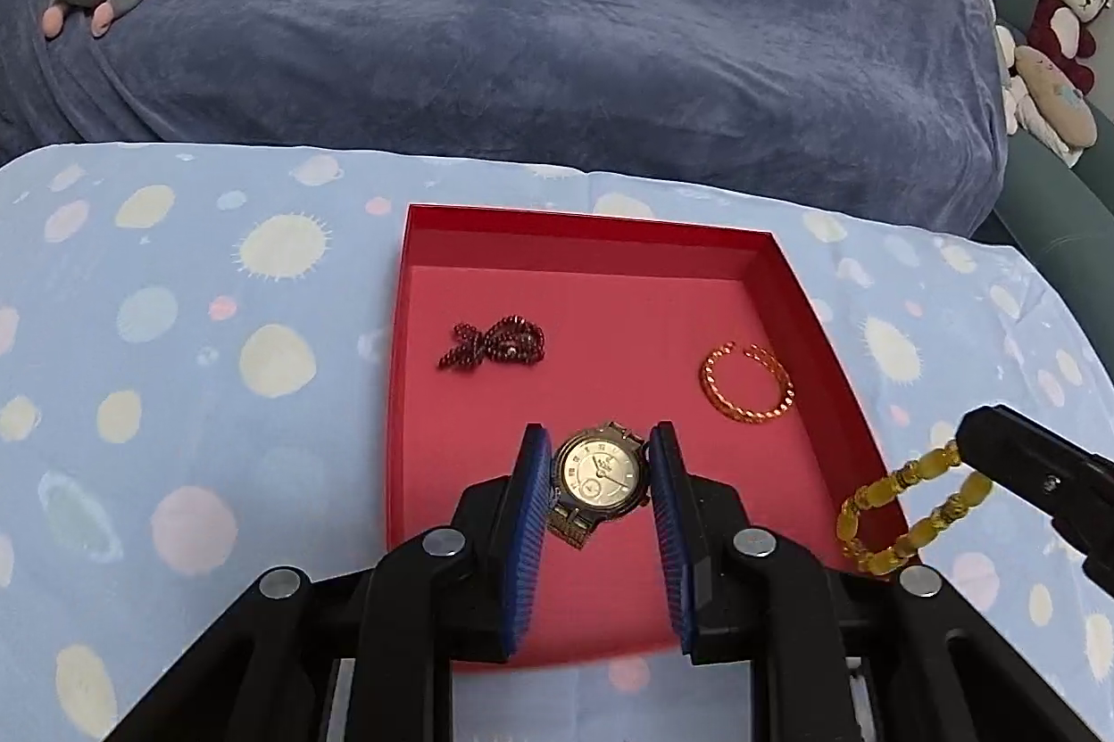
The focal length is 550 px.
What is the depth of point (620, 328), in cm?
33.8
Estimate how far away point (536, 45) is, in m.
0.755
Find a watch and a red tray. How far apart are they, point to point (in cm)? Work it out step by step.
Watch: at (598, 470), depth ≈ 12.3 cm
Red tray: at (633, 300), depth ≈ 35.7 cm
Gap across the image ≈ 4.3 cm
Depth gap = 35.7 - 12.3 = 23.4 cm
Straight-line distance = sqrt(gap across the image^2 + depth gap^2) = sqrt(4.3^2 + 23.4^2) = 23.8 cm
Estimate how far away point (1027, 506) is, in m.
0.311
